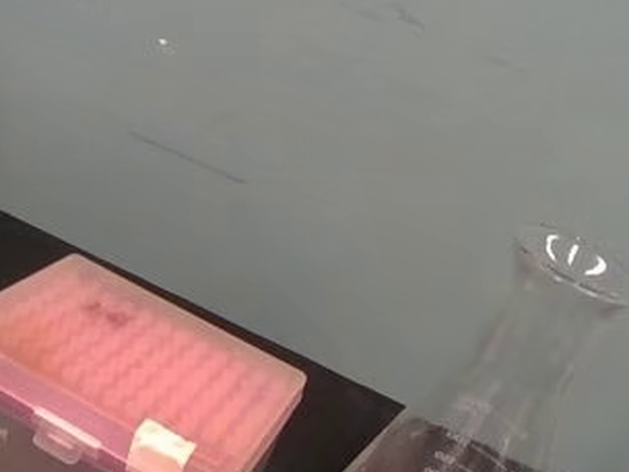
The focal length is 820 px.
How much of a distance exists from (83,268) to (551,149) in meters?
0.412

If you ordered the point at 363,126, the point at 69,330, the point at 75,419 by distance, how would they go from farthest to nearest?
the point at 363,126 > the point at 69,330 > the point at 75,419

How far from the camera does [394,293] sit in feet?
2.306

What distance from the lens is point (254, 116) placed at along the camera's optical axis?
68.5 cm

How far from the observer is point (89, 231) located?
766mm

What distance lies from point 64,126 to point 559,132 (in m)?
0.429

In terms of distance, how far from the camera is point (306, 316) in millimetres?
733

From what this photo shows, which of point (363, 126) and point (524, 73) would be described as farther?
point (363, 126)

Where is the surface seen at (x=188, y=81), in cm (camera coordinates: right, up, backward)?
(-10.8, 13.2, -69.0)

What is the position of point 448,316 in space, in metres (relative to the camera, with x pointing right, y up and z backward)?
(0.113, -0.068, -0.696)

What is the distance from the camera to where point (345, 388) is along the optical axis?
0.425 m

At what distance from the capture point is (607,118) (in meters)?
0.614

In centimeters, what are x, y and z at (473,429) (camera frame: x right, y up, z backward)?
(5.2, -6.5, -27.2)

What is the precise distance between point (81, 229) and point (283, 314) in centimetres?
21.2

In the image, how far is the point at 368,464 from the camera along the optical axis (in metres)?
0.300

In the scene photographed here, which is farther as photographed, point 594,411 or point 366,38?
point 594,411

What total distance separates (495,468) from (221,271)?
0.493m

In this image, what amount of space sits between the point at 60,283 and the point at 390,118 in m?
0.387

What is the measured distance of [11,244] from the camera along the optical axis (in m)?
0.433

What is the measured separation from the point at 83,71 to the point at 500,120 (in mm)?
361

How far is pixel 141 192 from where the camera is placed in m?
0.737

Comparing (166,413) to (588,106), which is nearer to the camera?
(166,413)

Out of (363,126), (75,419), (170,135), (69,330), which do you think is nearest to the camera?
(75,419)
